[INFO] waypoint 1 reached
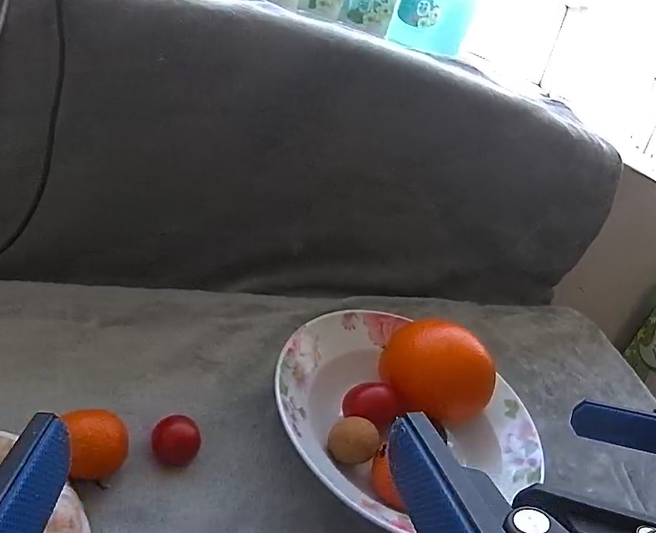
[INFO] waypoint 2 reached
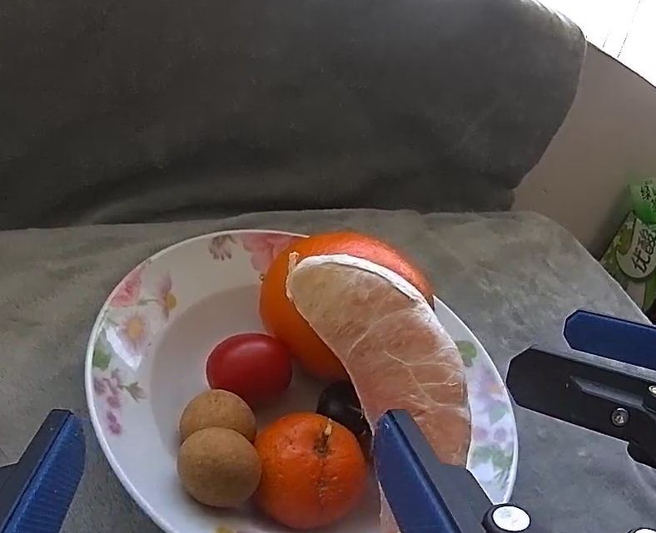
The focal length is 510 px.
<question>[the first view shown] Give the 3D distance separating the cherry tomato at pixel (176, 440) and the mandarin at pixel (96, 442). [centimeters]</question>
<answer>4.1 cm</answer>
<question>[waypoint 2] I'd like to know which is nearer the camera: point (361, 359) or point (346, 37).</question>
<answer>Point (361, 359)</answer>
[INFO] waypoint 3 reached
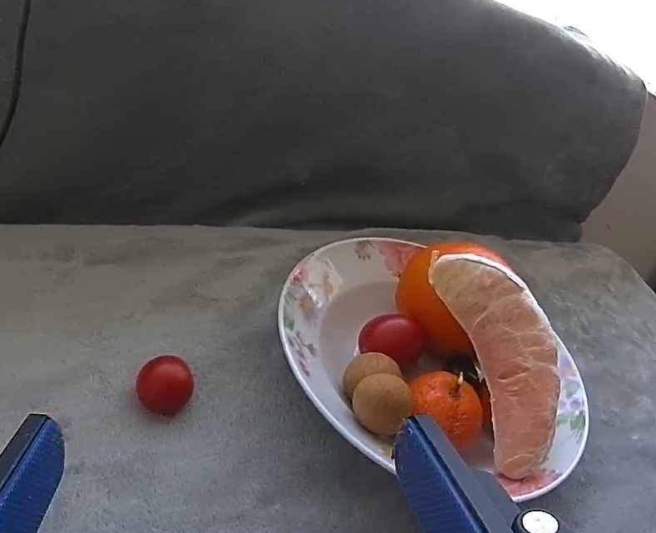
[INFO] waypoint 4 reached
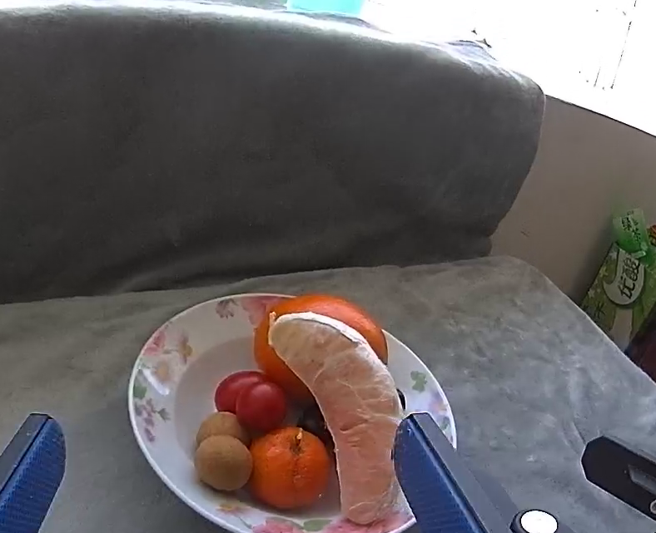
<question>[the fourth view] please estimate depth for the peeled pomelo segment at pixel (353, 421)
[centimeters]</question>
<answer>23.5 cm</answer>
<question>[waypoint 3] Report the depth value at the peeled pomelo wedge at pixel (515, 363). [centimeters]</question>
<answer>22.3 cm</answer>
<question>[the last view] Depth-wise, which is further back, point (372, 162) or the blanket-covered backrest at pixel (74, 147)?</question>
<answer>Point (372, 162)</answer>
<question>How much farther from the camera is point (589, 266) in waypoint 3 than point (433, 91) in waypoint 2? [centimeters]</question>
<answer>10.9 cm</answer>
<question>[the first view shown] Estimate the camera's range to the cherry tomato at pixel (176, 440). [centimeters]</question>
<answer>22.9 cm</answer>
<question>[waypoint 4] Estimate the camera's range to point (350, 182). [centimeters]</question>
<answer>42.7 cm</answer>
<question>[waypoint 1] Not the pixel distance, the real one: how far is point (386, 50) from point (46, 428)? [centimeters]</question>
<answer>33.2 cm</answer>
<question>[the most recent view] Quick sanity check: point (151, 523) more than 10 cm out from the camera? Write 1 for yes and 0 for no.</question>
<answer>1</answer>
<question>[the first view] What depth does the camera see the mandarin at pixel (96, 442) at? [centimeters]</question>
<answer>20.0 cm</answer>
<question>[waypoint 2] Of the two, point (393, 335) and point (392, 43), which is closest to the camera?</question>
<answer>Point (393, 335)</answer>
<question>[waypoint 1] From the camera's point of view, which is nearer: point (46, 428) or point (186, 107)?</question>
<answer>Point (46, 428)</answer>
